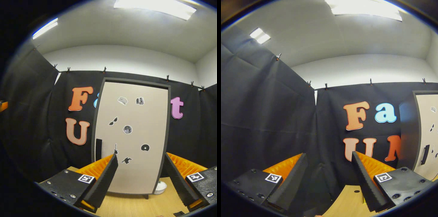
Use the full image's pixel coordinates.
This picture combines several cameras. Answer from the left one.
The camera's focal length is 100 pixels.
The dark handle at column 99, row 150 sits 44 centimetres from the camera.
In camera coordinates, the cabinet at column 131, row 138 has a depth of 42 centimetres.
The z-distance from the camera to the point at column 173, row 53 is 151 centimetres.
The estimated depth of the point at column 174, row 78 from the camera is 144 centimetres.
Along the camera's viewing axis, the point at column 157, row 125 is 40 centimetres out.
The camera is separated from the point at column 127, row 115 by 45 centimetres.
